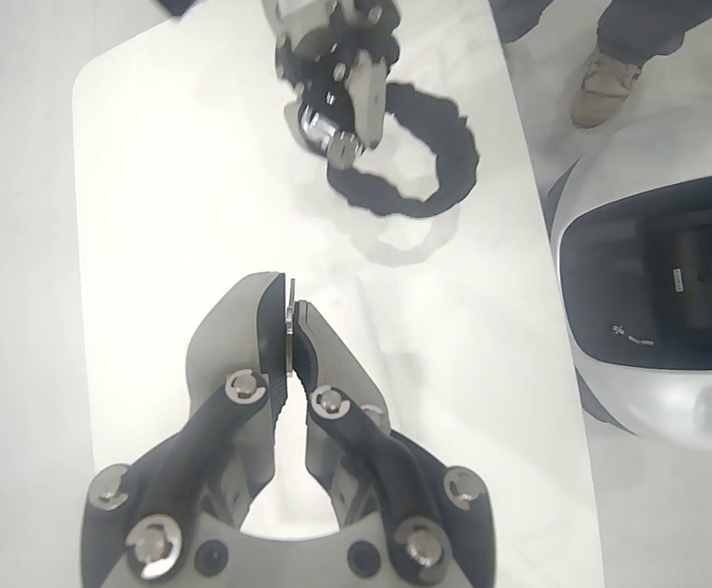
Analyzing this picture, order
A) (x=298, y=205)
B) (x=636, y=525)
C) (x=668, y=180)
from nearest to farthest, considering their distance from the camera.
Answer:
1. (x=298, y=205)
2. (x=668, y=180)
3. (x=636, y=525)

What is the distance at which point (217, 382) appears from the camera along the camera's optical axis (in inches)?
3.76

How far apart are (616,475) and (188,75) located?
120.8cm

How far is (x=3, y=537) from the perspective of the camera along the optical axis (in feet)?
4.310

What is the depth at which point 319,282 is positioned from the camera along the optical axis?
418mm

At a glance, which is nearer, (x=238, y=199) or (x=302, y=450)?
(x=302, y=450)

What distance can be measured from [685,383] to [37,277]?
203.2cm

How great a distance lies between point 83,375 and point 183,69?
1299mm

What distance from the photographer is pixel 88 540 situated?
5.5cm

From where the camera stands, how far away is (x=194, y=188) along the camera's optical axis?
0.459 m

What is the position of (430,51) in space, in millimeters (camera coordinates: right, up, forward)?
(82, 268, 419)

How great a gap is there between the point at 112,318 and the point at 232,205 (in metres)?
0.242

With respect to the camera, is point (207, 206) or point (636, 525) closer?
point (207, 206)

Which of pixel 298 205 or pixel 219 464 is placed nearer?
pixel 219 464

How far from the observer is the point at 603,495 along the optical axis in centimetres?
91.7

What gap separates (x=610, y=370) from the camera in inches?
27.22

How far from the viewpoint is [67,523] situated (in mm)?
1247

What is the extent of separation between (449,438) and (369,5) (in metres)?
0.365

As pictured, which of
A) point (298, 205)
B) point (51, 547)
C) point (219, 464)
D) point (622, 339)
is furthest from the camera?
point (51, 547)

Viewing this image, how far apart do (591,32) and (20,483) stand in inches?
103.52

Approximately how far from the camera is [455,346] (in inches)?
15.28

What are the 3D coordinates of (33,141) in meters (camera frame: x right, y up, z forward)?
(-1.435, 0.698, 1.383)

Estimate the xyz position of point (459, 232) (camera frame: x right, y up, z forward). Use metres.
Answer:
(0.105, 0.063, 0.397)
